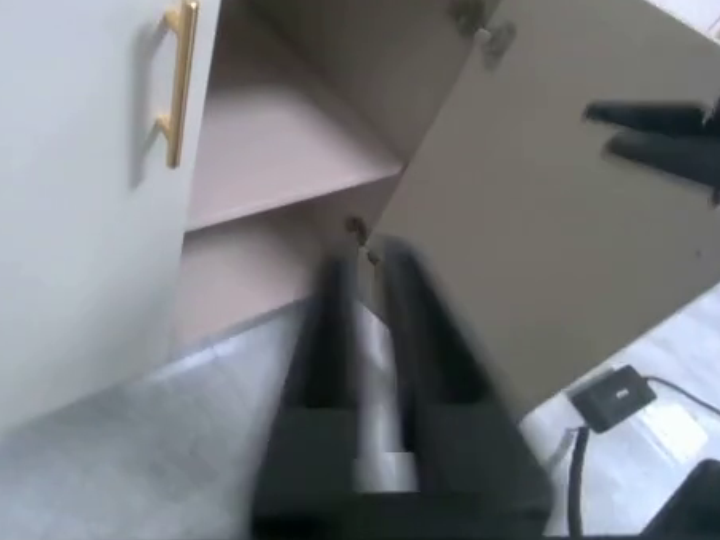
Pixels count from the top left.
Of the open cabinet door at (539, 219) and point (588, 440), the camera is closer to the open cabinet door at (539, 219).
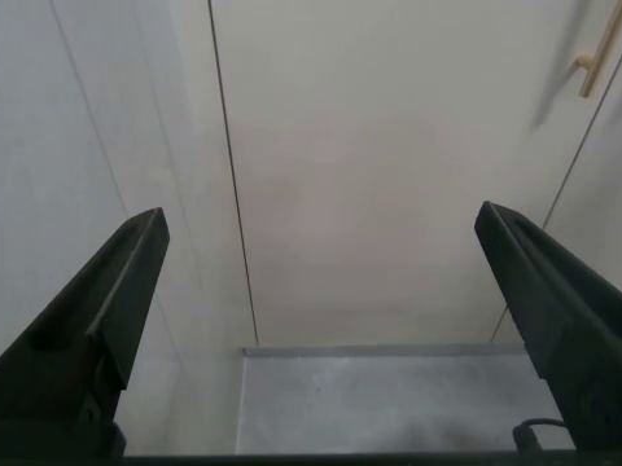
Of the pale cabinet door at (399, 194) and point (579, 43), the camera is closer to point (579, 43).
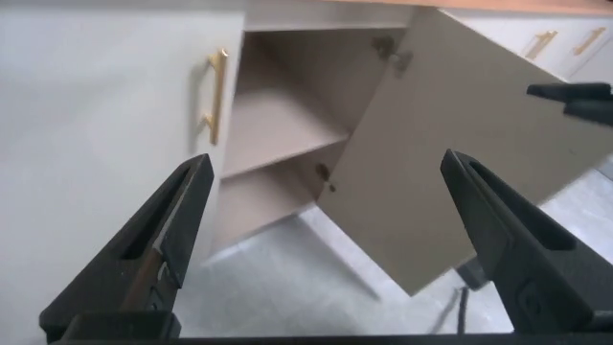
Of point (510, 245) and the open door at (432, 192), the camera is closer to point (510, 245).
